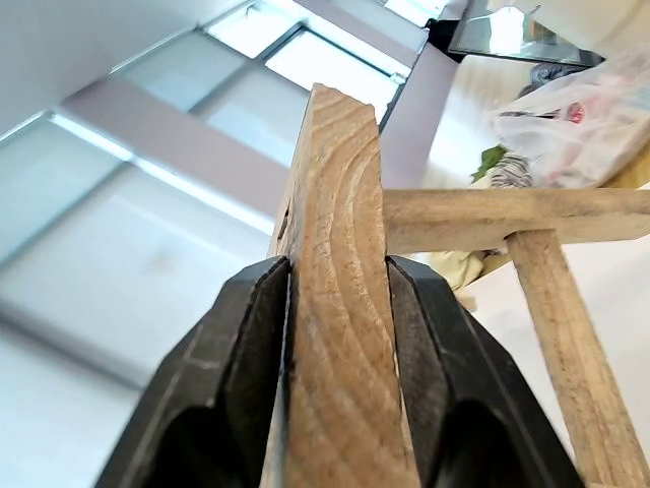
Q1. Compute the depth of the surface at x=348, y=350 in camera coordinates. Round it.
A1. ~3 inches

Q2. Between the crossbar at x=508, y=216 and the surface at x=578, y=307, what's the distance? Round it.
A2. ~2 inches

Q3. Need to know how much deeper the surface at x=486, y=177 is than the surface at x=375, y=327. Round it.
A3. ~18 inches

